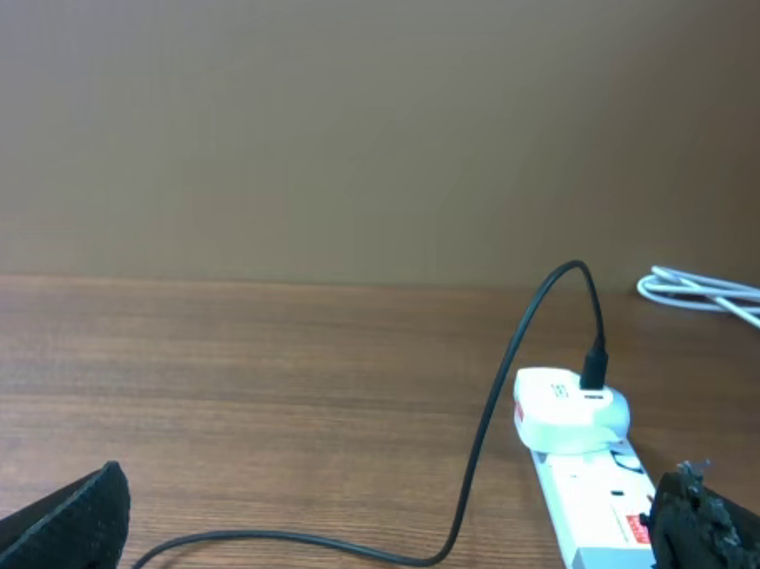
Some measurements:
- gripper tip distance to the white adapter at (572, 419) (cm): 27.3
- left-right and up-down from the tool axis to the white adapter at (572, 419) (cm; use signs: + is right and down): (11.2, 13.9)
